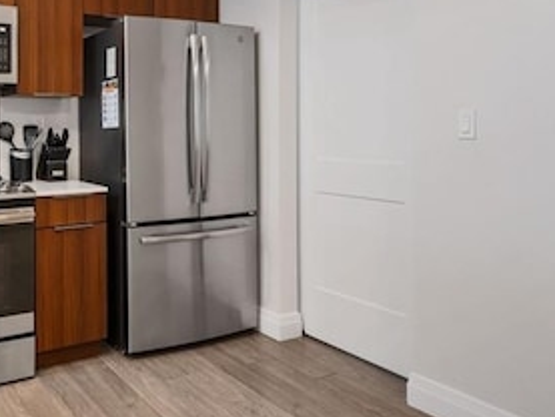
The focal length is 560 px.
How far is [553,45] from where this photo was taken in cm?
233

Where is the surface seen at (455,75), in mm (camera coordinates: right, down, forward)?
(719, -577, 2598)

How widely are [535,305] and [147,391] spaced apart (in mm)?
1636

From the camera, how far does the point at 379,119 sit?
3.09m

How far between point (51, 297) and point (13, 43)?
1348 mm

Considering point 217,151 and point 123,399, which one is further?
point 217,151

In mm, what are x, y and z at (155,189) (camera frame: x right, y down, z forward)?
(-664, -102, 2996)

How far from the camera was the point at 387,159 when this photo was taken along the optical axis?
3.09 m

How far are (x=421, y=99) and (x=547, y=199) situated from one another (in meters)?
0.65

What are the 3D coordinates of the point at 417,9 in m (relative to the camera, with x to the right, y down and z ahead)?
(0.61, -0.91, 2.69)

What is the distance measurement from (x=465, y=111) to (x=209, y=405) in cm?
167

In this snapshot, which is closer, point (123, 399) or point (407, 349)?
point (123, 399)

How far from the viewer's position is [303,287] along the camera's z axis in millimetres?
3605

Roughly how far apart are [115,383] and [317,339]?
1.29 metres

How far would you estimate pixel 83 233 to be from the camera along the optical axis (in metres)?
2.85

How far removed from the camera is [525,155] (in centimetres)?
244

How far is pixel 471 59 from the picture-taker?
2541mm

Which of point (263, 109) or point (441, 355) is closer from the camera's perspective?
point (441, 355)

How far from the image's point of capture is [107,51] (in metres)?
2.94

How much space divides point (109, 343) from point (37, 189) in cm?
100

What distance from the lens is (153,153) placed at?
2.96 meters
